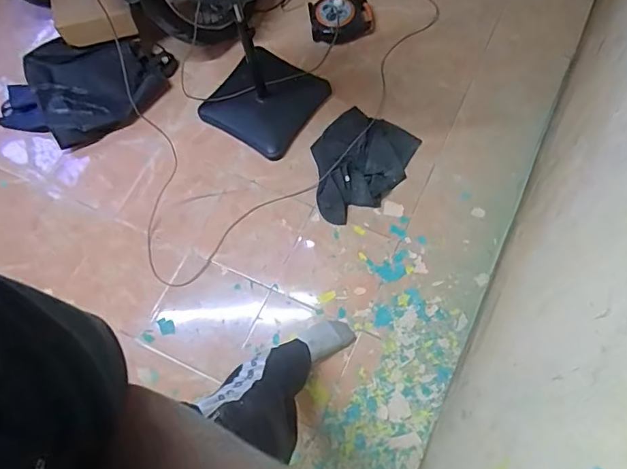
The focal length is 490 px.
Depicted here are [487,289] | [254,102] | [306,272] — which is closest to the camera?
[487,289]

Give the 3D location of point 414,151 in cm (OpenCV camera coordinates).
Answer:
(34.6, -28.6, 163.9)

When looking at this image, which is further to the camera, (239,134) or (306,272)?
(239,134)

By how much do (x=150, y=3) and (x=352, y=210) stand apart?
95.0 cm

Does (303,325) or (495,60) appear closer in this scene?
(303,325)

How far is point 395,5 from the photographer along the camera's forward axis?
1.832 meters

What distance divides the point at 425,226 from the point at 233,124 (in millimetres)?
743

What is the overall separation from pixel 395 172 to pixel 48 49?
126.0 centimetres

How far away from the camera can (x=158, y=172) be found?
65.12 inches

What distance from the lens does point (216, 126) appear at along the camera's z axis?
5.596 ft

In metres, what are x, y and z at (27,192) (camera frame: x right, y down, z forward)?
(-0.967, -0.144, 1.706)

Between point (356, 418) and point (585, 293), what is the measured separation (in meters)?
0.896

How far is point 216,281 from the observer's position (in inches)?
60.95

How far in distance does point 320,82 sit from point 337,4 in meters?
0.342

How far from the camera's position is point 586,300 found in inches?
24.08

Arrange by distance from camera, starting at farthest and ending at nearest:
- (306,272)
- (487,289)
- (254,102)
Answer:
(254,102) > (306,272) > (487,289)

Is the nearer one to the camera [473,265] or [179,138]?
[473,265]

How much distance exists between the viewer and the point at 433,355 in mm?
1407

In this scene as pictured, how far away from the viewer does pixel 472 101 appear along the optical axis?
5.454 feet

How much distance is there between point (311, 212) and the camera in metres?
1.587

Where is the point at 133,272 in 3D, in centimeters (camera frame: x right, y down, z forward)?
(-56.2, 11.7, 157.0)

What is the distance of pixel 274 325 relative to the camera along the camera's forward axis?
1.497 meters

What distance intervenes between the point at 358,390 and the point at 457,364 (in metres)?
0.291
